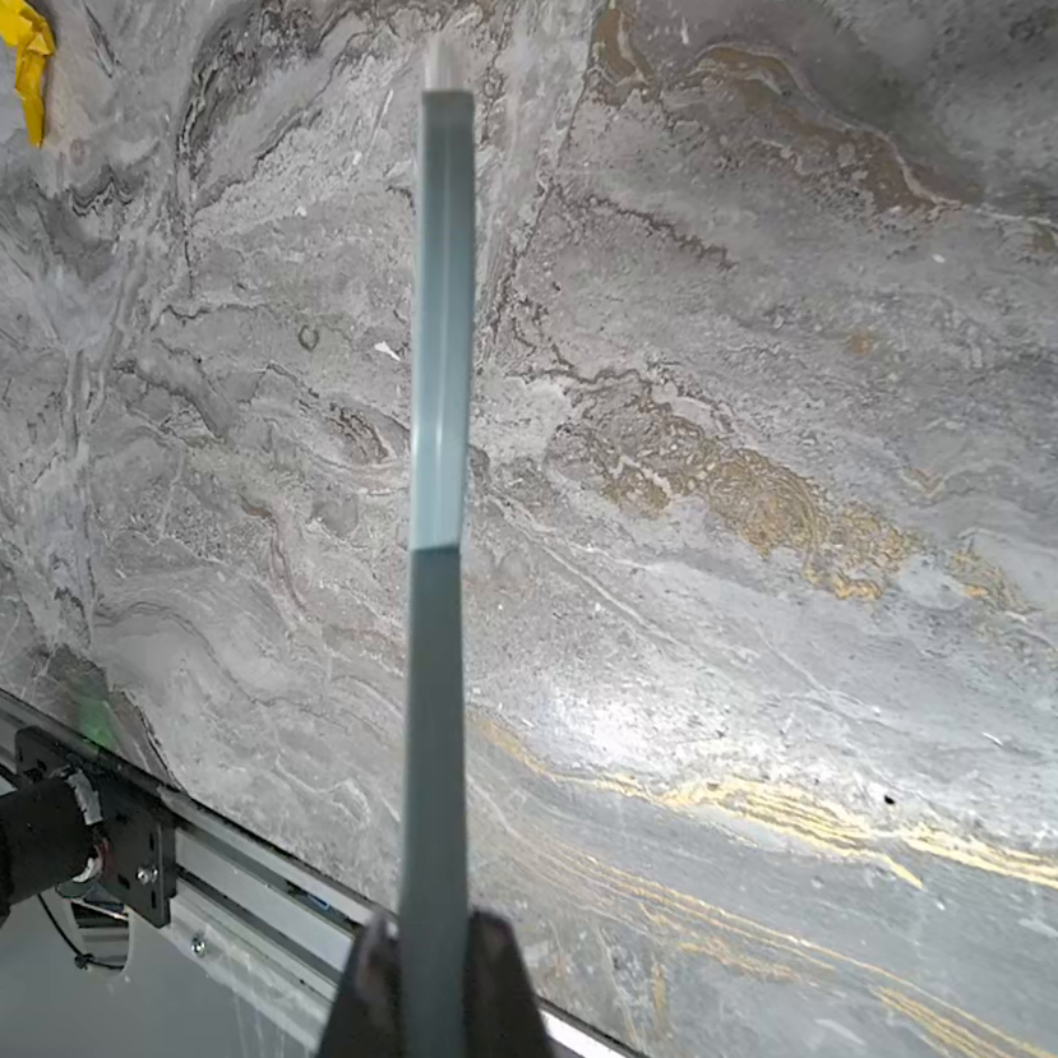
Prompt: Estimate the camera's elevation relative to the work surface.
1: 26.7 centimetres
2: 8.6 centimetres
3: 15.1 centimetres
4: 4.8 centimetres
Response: 1

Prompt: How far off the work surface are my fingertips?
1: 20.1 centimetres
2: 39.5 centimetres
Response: 1

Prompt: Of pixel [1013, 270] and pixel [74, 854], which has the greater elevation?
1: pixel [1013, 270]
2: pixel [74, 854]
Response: 2

